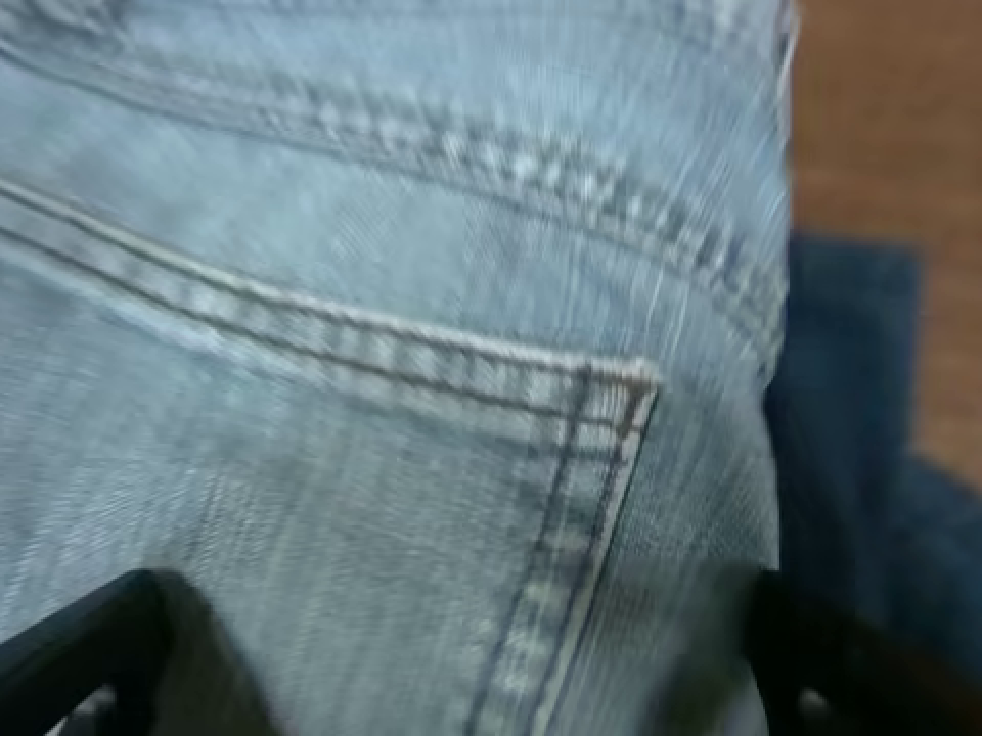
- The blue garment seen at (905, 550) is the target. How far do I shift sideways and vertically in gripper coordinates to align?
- Right by 9.4cm, down by 2.4cm.
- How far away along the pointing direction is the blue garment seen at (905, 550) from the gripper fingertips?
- ~3.8cm.
